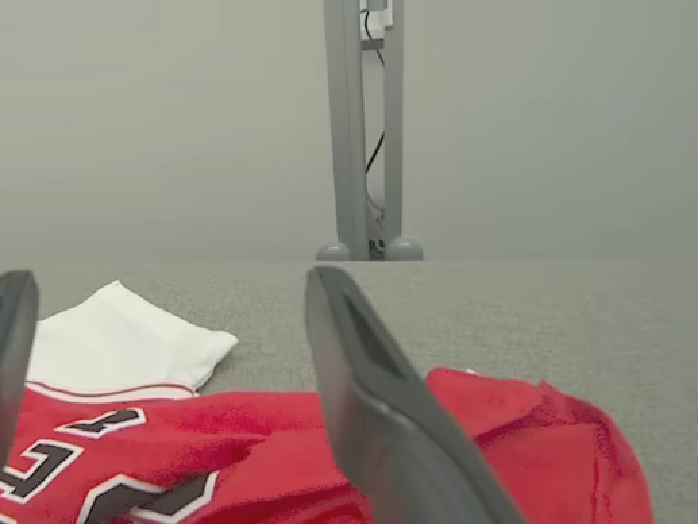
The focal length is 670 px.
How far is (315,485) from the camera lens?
21.1cm

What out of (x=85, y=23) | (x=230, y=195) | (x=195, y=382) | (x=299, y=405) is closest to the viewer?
(x=299, y=405)

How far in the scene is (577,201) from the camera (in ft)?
2.47

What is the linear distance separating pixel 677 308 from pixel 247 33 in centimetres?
44.5

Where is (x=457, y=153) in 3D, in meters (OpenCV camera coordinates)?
(0.105, -0.112, 0.730)

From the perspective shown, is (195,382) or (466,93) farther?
(466,93)

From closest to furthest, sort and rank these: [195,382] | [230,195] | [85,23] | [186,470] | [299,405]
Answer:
[186,470]
[299,405]
[195,382]
[85,23]
[230,195]

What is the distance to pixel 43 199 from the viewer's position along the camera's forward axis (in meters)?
0.74

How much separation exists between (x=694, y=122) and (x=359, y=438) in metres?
0.71

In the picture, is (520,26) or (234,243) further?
(234,243)

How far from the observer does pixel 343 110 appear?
0.70 metres

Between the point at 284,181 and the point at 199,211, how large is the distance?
10.4cm

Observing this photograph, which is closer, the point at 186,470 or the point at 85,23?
the point at 186,470

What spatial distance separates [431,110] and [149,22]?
0.30 m

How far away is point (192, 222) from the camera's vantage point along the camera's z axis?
756mm

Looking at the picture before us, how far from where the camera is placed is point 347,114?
709mm

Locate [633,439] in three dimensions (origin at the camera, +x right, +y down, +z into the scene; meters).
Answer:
(0.110, 0.071, 0.309)

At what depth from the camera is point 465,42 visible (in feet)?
2.22

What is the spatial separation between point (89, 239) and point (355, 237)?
1.030ft

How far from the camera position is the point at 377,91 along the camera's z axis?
70.3 cm

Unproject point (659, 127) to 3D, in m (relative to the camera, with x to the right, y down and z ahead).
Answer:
(0.282, -0.128, 0.715)

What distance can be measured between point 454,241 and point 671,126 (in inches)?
8.70

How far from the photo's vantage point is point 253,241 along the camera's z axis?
768 millimetres
